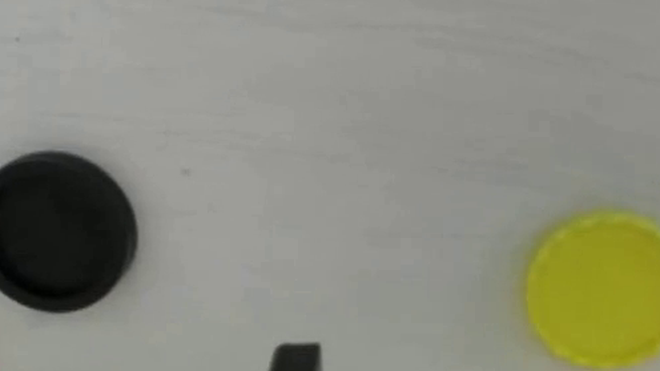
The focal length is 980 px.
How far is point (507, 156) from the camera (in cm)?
18.7
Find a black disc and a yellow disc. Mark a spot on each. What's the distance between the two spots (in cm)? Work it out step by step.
Black disc: pixel (55, 237), depth ≈ 19.5 cm
Yellow disc: pixel (610, 273), depth ≈ 19.0 cm
Offset across the image ≈ 11.0 cm
Depth offset = 19.5 − 19.0 = 0.5 cm
Total distance = √(offset across the image² + depth offset²) = √(11.0² + 0.5²) = 11.0 cm
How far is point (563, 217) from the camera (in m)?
0.19
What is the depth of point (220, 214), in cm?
19.5
